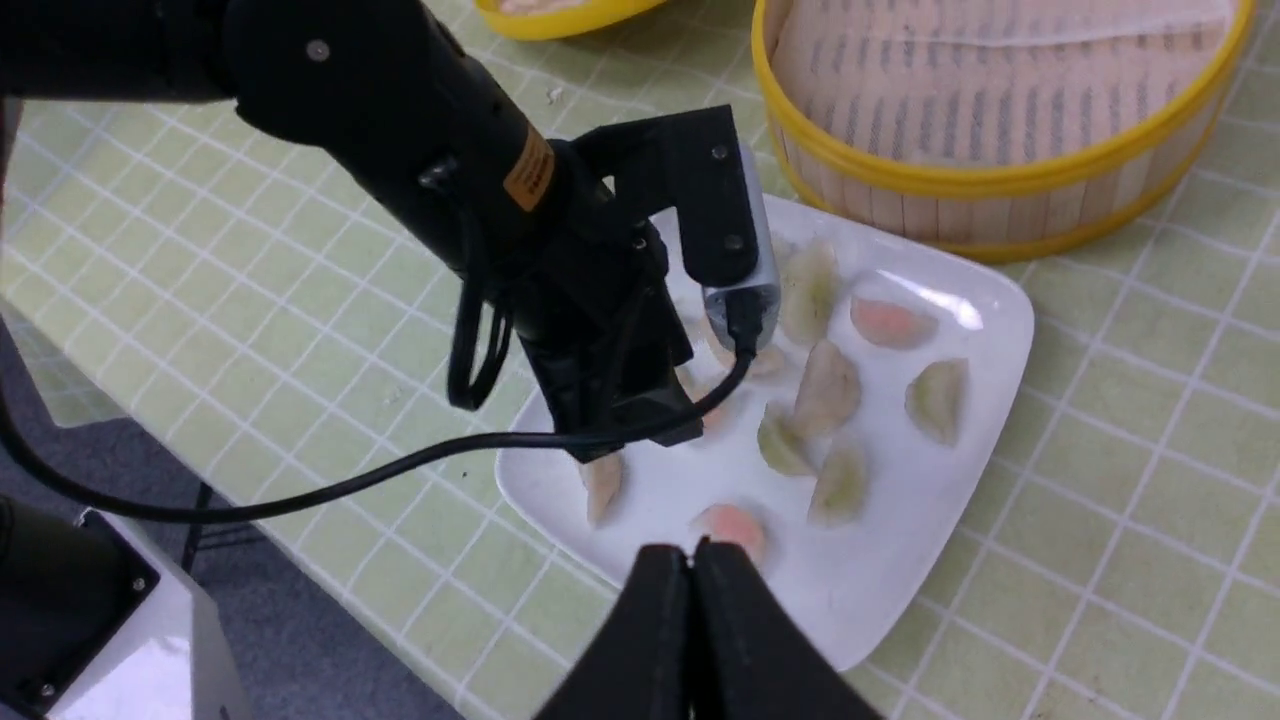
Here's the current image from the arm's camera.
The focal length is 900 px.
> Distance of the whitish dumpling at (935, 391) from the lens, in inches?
roughly 18.7 inches
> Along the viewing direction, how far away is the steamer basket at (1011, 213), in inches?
roughly 18.6 inches
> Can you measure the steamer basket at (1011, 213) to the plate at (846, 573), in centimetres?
roughly 20.4 centimetres
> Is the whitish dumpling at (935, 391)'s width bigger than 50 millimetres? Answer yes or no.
no
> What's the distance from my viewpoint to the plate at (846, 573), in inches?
roughly 17.9 inches
